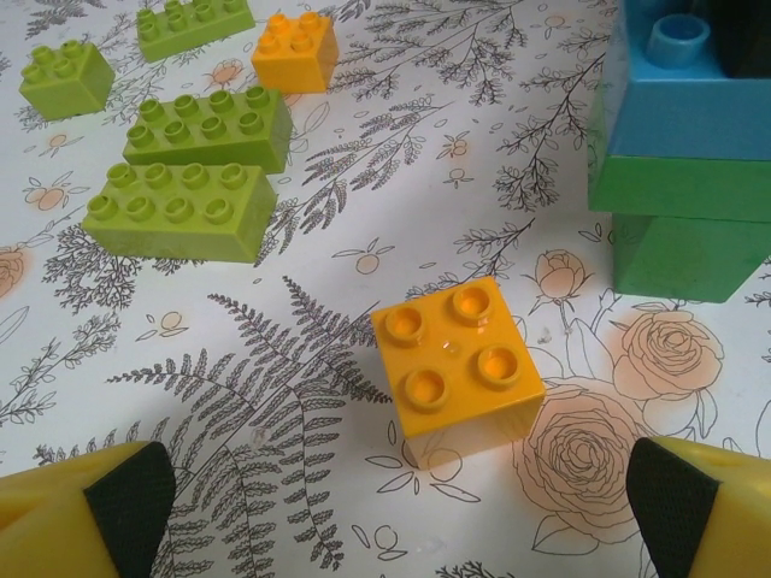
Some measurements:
If the gripper were lined up over the orange brick seen at (x=466, y=385) but meant to reach the green toy block seen at (x=194, y=211), which way should it shift in the image, left or right? Answer: left
Would the green toy block seen at (x=194, y=211) be left of centre in a horizontally flipped copy of this image? Answer: no
With depth measured from the camera, does `depth(the green toy block seen at (x=194, y=211)) > depth(the orange brick seen at (x=466, y=385))` hold? Answer: yes
For the orange brick seen at (x=466, y=385) and the green toy block seen at (x=194, y=211) to be equally far from the camera by moving only the orange brick seen at (x=466, y=385), should the orange brick seen at (x=466, y=385) go away from the camera or toward the camera? Answer: away from the camera
